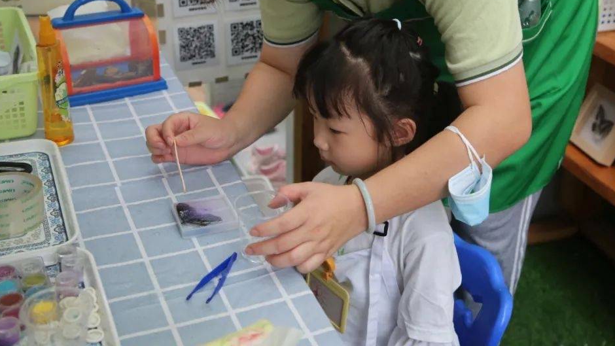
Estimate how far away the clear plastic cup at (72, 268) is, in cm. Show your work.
Edge pixels: (73, 251), (73, 285)
Real size across the line of sight ≈ 4.3 cm
Size in the image = 285 - 251 = 34 px
Focal length ≈ 720 px
Depth = focal length × real size / size in the image = 720 × 4.3 / 34 = 91.1 cm
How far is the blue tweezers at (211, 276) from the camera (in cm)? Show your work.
Edge pixels: (233, 252), (188, 300)
Real size across the line of sight ≈ 8.7 cm
Size in the image = √((233 - 188)² + (300 - 252)²) = 66 px
Depth = focal length × real size / size in the image = 720 × 8.7 / 66 = 94.9 cm
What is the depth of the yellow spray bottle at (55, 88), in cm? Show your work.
Edge pixels: (45, 15), (60, 146)
Real size across the line of sight ≈ 23.2 cm
Size in the image = √((60 - 45)² + (146 - 15)²) = 132 px
Depth = focal length × real size / size in the image = 720 × 23.2 / 132 = 126.5 cm
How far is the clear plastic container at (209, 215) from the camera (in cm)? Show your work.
Edge pixels: (174, 215), (235, 215)
Real size across the line of sight ≈ 9.3 cm
Size in the image = 235 - 174 = 61 px
Depth = focal length × real size / size in the image = 720 × 9.3 / 61 = 109.8 cm
